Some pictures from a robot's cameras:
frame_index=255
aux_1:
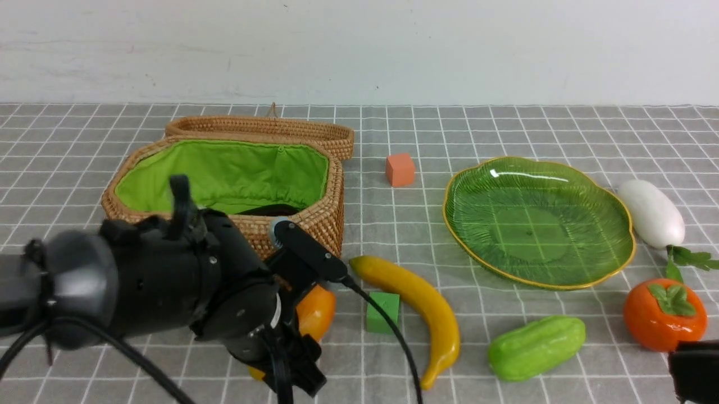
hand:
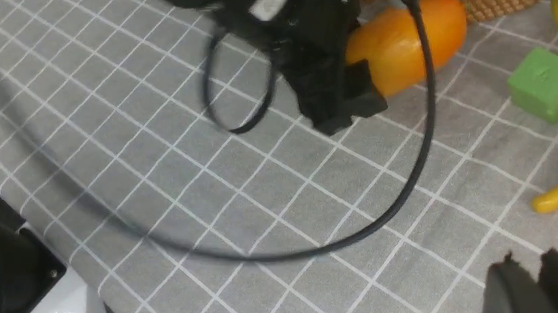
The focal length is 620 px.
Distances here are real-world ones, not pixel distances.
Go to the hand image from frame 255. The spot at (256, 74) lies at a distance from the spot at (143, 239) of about 185 mm.
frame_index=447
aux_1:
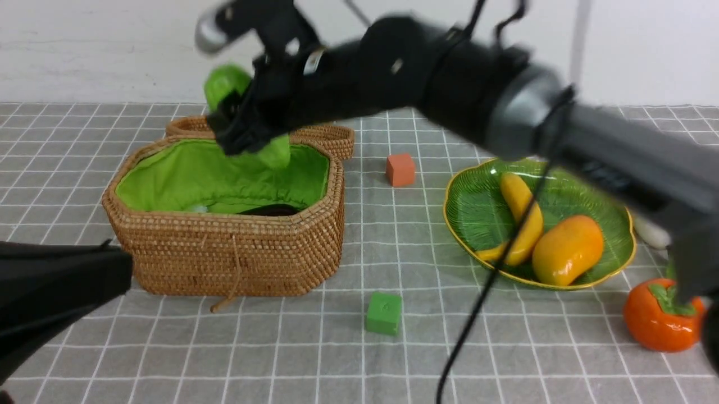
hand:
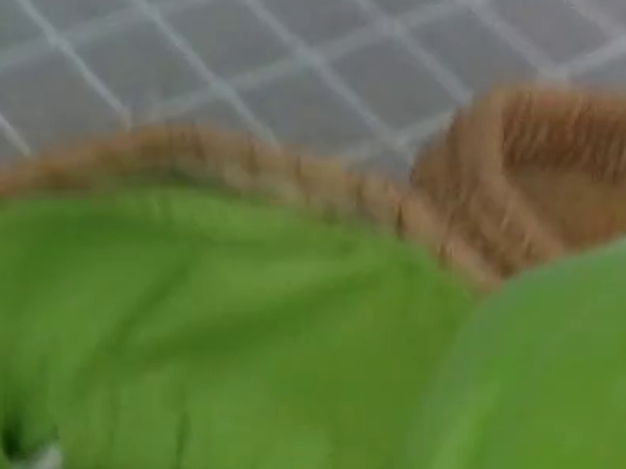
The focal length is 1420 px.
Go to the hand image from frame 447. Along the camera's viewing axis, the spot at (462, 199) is 369 mm out.
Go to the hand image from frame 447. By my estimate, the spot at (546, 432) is 89 mm from the camera.
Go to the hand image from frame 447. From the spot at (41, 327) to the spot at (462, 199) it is 121 mm.
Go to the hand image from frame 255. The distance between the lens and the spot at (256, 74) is 586 mm.
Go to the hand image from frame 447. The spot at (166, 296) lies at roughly 309 mm from the camera.
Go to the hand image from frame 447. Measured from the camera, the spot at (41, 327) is 300 mm away.
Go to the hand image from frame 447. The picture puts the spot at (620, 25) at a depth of 592 mm.
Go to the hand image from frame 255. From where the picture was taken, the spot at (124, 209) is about 556 mm away.
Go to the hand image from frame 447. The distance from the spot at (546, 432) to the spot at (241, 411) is 243 mm.
